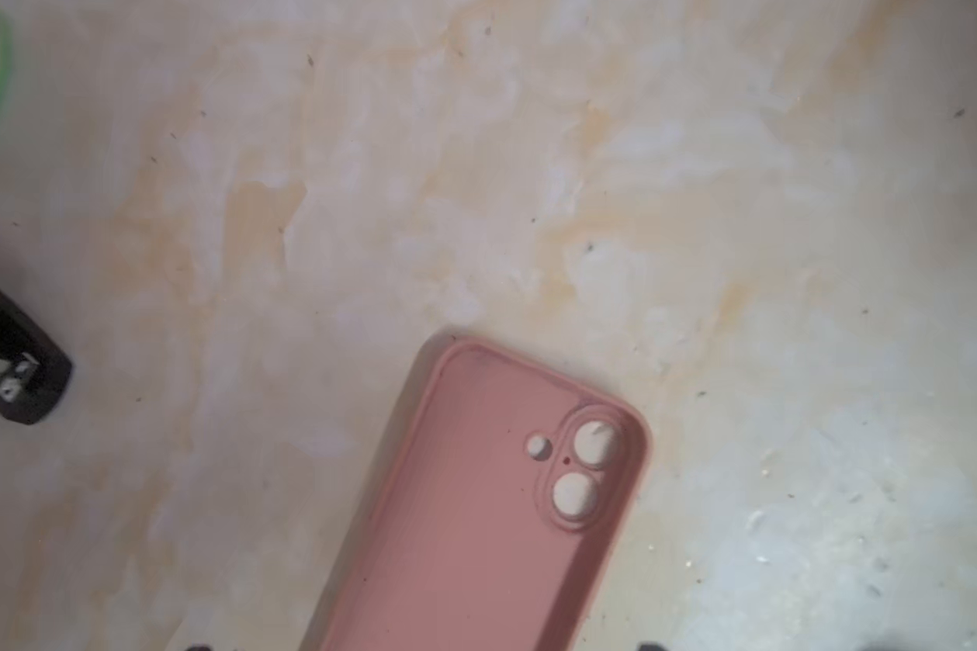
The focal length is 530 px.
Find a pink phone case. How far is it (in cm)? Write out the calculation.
Position in the image: (471, 581)
Endpoints: (356, 552), (572, 642)
Span in the image = sqrt((572 - 356)**2 + (642 - 552)**2) = 234 px
True span ~ 7.8 cm
Depth = focal length * true span / span in the image = 530 * 7.8 / 234 = 17.7 cm
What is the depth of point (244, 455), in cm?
19.0
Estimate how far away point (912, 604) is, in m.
0.163
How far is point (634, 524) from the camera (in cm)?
17.4
